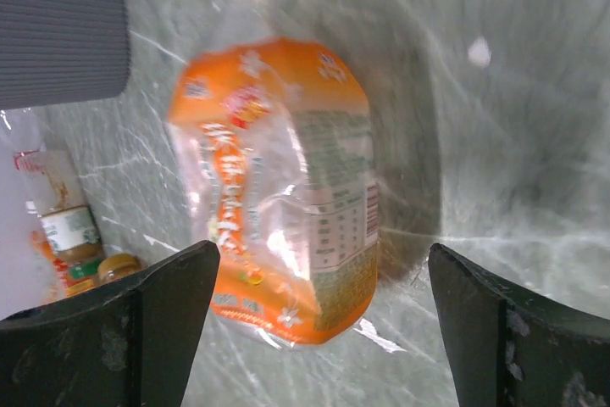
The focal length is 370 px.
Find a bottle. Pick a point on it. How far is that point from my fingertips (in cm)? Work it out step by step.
Where the fingertips would meet: at (322, 248), depth ≈ 14.9 cm
Bottle: at (70, 216), depth ≈ 46.9 cm
Ahead = object depth - fingertip depth = 46.9 - 14.9 = 32.0 cm
Right of the fingertips ≈ -33.9 cm
Down from the fingertips ≈ -0.4 cm
Straight-line distance = sqrt(ahead^2 + right^2 + down^2) = sqrt(32.0^2 + (-33.9)^2 + (-0.4)^2) = 46.6 cm
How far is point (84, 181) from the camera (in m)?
0.484
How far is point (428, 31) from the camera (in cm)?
16.7
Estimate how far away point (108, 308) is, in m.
0.080
